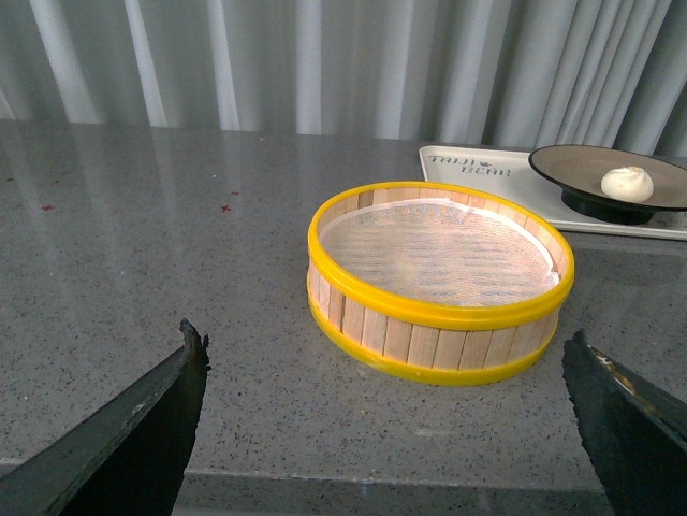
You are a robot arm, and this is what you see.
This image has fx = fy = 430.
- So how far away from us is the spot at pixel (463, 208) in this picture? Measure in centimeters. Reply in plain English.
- Somewhere near 44.6cm.
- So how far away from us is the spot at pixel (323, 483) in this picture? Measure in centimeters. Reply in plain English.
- Somewhere near 24.1cm.
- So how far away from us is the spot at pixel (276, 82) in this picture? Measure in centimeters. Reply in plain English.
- Somewhere near 77.1cm.
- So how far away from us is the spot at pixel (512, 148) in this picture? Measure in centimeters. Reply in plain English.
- Somewhere near 78.6cm.
